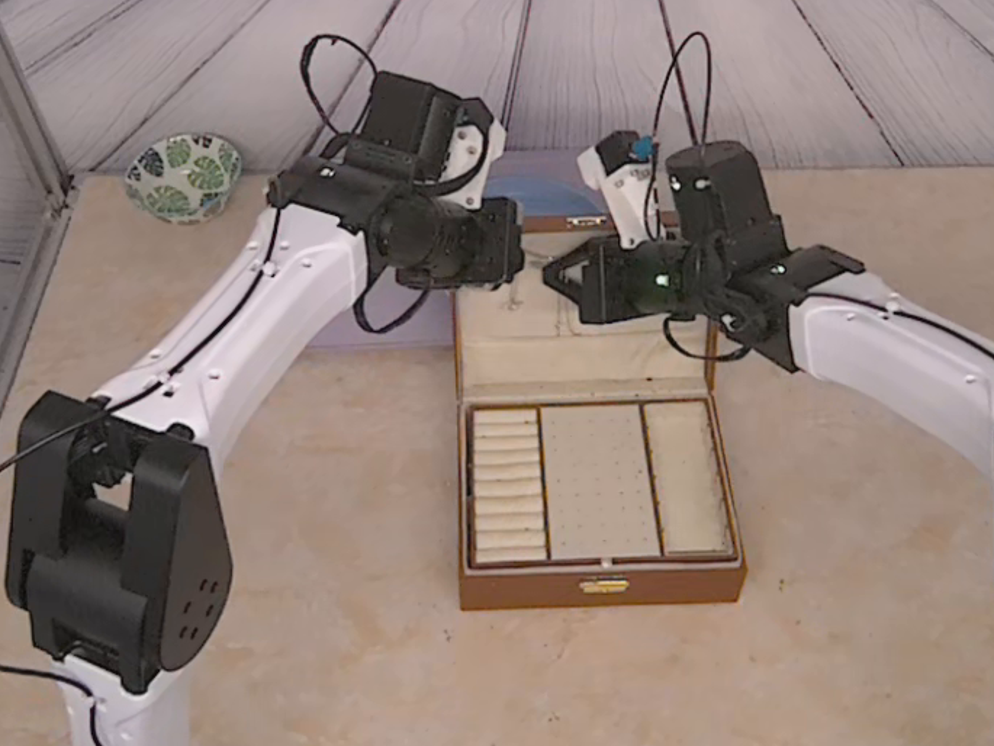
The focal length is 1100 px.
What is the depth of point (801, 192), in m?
1.232
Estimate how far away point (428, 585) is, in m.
0.928
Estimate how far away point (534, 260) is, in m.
0.922
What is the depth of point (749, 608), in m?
0.909
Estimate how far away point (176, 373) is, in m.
0.543
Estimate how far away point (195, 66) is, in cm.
116.2
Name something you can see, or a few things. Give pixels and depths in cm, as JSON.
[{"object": "green leaf pattern bowl", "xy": [182, 176], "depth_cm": 121.8}]
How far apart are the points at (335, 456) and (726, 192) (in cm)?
47.1
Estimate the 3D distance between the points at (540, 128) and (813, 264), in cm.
54.0
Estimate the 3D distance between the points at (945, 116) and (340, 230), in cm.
83.5
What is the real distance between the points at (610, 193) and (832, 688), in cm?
43.0
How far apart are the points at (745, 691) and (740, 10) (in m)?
0.641
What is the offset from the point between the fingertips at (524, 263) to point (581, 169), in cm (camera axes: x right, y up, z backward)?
4.5, 7.5, 3.6
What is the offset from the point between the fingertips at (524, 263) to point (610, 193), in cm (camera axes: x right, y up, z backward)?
6.7, 5.5, 4.9
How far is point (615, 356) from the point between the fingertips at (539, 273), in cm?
11.4
